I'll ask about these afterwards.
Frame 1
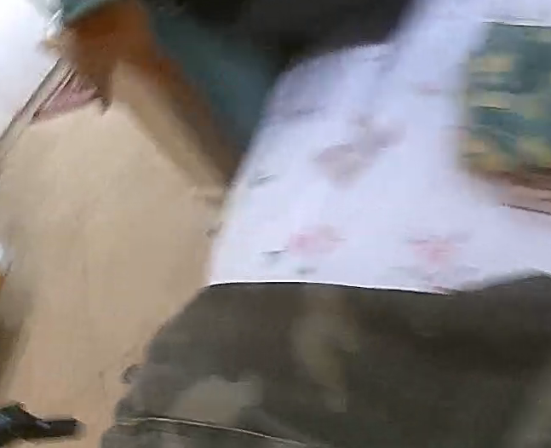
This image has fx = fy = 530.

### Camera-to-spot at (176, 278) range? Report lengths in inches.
44.8

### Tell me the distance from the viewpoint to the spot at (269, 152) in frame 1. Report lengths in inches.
17.6

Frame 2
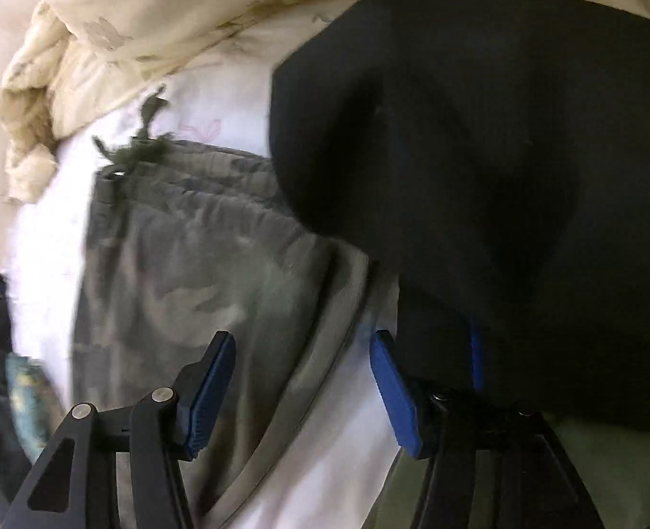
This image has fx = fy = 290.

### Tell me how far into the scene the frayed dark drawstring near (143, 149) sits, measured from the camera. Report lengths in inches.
6.8

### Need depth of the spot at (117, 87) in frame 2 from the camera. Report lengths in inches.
10.3

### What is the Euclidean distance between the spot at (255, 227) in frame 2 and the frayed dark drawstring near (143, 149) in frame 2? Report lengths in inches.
4.9

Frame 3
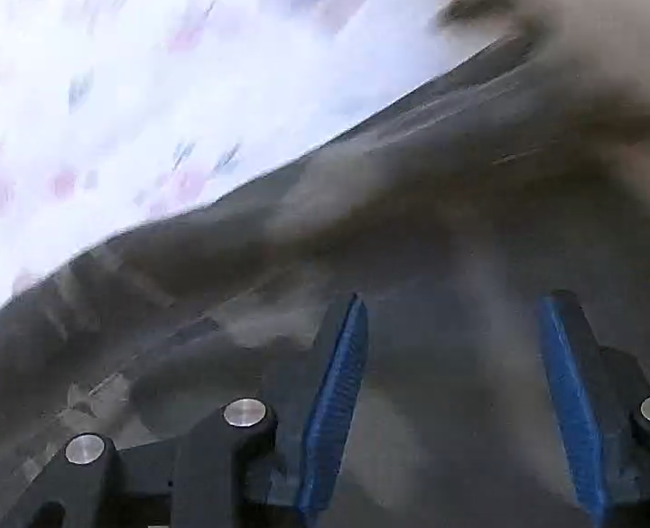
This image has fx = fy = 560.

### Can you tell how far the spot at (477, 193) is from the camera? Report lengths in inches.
8.2

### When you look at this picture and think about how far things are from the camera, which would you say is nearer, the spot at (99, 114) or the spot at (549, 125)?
spot at (549, 125)

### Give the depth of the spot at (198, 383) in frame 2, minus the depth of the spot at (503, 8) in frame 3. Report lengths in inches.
-5.9

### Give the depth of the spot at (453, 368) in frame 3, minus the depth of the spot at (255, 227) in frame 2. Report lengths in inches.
1.7

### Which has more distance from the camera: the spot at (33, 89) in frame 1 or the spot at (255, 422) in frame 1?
spot at (33, 89) in frame 1

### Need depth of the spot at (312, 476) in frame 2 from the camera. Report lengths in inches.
4.6

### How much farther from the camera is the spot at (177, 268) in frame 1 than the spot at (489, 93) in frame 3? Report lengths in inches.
37.4

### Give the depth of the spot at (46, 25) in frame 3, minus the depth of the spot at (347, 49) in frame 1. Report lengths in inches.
-5.5

